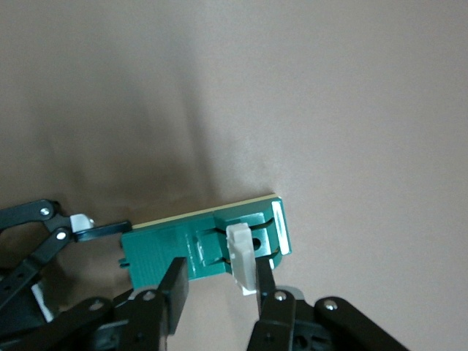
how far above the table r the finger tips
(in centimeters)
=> approximately 7.0 cm
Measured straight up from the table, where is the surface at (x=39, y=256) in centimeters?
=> approximately 4.2 cm
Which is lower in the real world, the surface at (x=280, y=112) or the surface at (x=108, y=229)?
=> the surface at (x=280, y=112)
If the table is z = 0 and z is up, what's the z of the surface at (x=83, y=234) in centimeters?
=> approximately 2.9 cm
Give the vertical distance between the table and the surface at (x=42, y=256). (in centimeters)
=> approximately 4.2 cm
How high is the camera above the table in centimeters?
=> approximately 22.9 cm
